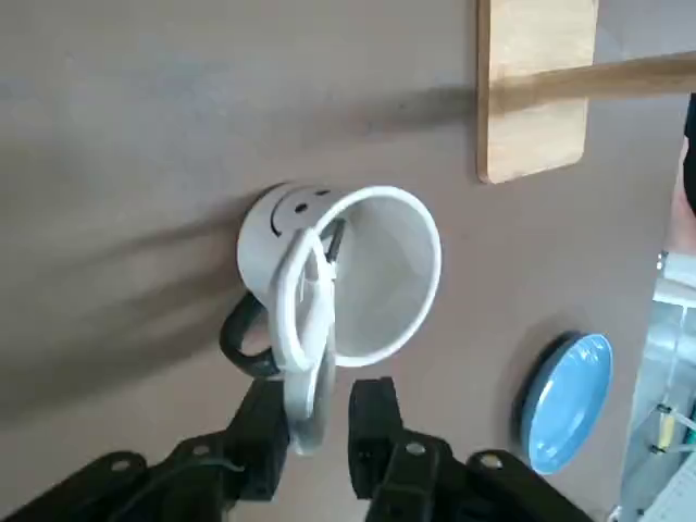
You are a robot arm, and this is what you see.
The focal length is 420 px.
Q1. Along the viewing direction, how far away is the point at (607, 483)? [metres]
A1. 0.789

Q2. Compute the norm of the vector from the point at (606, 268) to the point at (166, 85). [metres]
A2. 0.575

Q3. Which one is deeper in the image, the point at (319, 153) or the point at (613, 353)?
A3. point at (613, 353)

